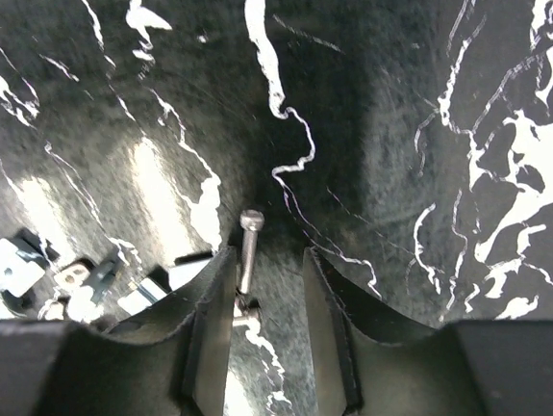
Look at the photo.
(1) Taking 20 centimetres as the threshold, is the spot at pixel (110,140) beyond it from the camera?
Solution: no
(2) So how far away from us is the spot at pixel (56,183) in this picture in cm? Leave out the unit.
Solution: 14.1
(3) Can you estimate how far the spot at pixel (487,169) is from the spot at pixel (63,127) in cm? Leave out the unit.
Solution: 15.5
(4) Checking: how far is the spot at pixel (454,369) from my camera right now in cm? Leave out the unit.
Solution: 3.2
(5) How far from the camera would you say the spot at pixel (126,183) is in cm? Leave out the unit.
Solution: 14.1
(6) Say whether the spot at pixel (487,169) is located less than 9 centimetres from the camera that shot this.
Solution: no
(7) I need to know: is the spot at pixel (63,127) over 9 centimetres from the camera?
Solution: yes
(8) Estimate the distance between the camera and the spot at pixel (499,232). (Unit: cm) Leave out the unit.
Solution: 14.8
